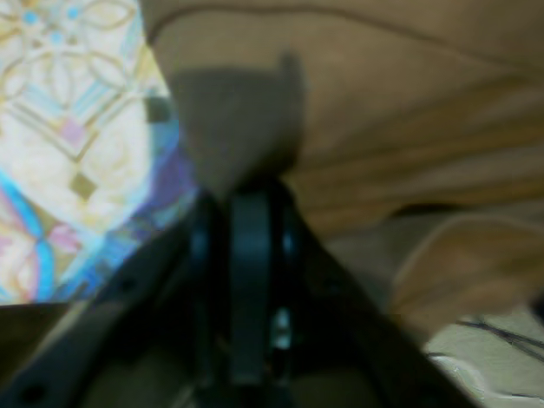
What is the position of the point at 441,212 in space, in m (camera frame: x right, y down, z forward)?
(0.048, 0.003, 0.137)

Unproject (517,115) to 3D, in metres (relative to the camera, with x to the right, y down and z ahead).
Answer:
(0.065, -0.023, 0.133)

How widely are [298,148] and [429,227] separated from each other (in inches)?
1.74

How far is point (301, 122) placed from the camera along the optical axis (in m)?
0.129

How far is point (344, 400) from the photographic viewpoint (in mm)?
73

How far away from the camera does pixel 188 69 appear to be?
127mm

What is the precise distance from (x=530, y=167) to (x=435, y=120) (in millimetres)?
30

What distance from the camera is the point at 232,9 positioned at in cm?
12.3

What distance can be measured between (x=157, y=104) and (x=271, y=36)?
3.9 cm

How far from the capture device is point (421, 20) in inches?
4.98

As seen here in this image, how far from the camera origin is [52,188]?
14.9 centimetres

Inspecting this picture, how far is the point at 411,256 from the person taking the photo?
0.137m

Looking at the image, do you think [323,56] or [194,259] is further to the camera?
[323,56]

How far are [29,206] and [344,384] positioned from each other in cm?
12.4

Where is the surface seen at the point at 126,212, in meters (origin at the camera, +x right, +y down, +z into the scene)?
(-0.048, 0.003, 0.152)

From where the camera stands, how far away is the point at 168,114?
14.2cm

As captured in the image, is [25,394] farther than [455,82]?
No

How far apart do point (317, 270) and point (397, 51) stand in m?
0.069

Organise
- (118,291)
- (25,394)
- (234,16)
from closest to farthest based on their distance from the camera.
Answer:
1. (25,394)
2. (118,291)
3. (234,16)

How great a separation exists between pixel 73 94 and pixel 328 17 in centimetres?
7.6

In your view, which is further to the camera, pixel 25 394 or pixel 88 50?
pixel 88 50

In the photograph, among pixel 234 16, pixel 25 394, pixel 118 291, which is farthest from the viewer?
pixel 234 16

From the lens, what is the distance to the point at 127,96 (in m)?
0.140
